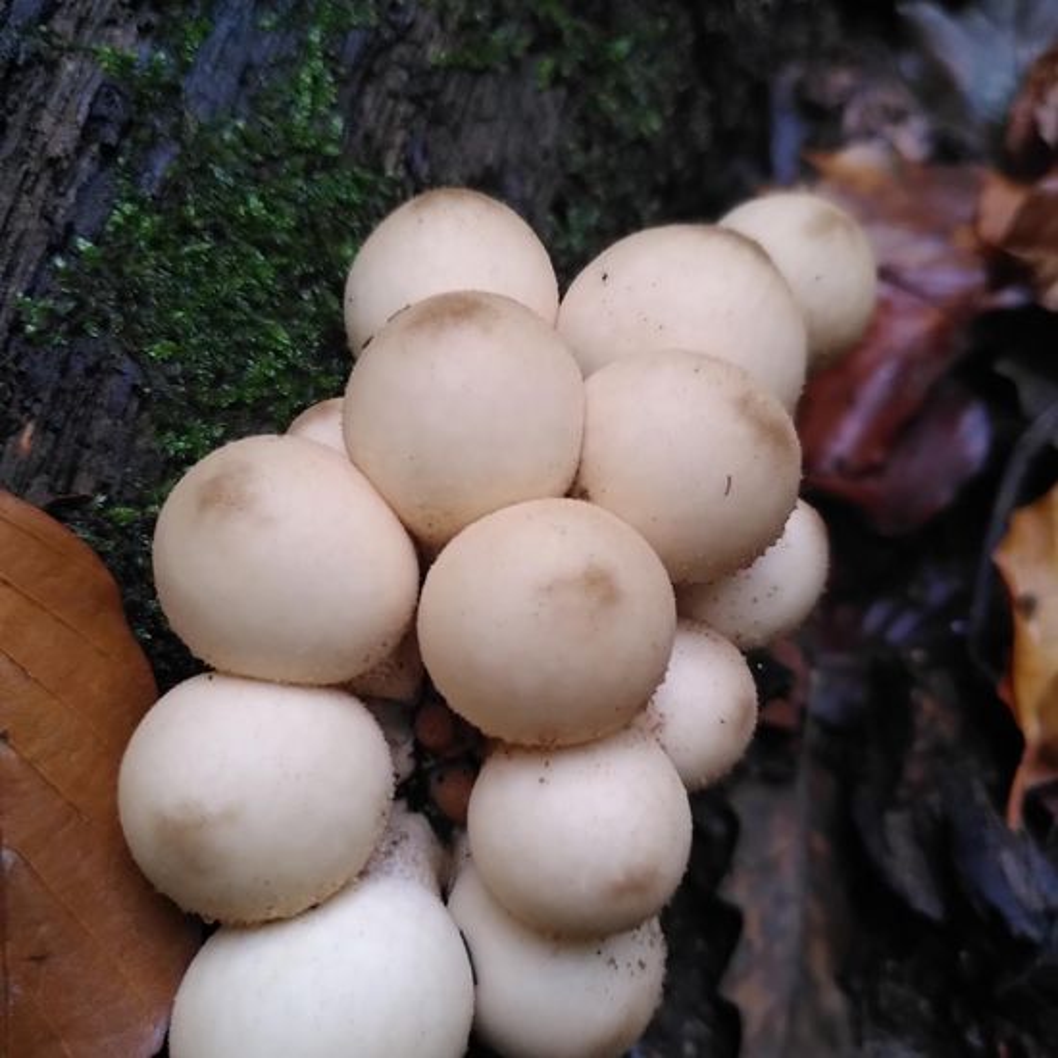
Estimate how far the brown-tipped mushroom cap at pixel (x=252, y=795) lies from the curled dry leaf at pixel (x=906, y=345) in the physical scene. (in mm) Answer in JSON. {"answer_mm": 134}
the brown-tipped mushroom cap at pixel (x=252, y=795), width
(in mm) Answer in JSON. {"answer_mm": 25}
